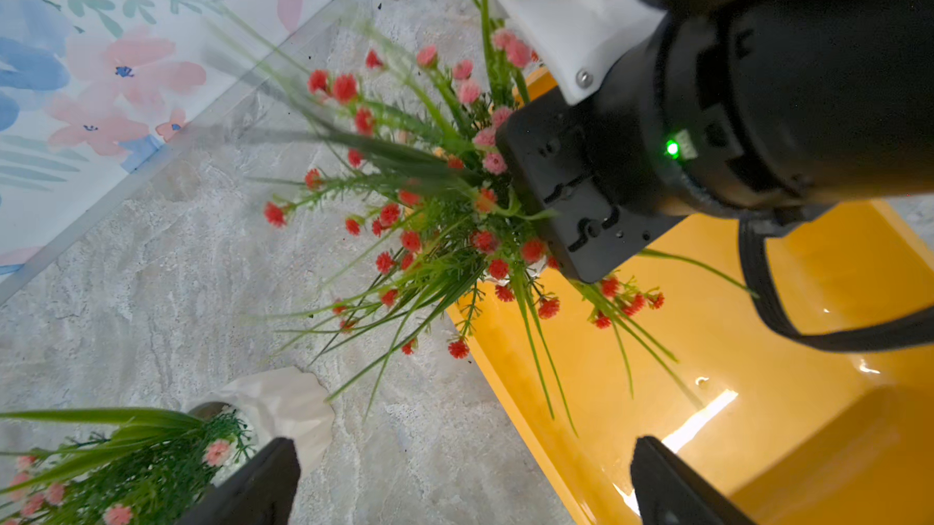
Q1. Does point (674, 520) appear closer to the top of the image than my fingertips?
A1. no

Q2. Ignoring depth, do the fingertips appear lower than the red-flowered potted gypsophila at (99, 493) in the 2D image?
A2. no

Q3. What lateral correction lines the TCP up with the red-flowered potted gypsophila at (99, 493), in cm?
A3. 17.3 cm to the left

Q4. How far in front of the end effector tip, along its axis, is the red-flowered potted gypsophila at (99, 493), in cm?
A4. 3.7 cm

